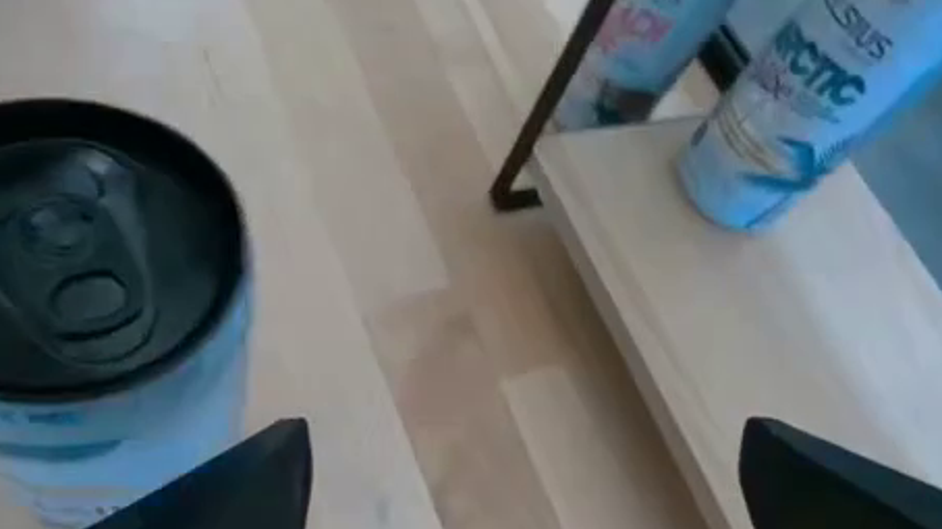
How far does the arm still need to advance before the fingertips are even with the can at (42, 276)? 1.6 centimetres
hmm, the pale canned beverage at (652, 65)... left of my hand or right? right
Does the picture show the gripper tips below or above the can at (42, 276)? below
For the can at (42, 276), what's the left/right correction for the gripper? 8.2 centimetres to the left
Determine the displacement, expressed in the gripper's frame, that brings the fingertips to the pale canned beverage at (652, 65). 8.5 centimetres to the right, then 7.0 centimetres up, then 26.5 centimetres forward
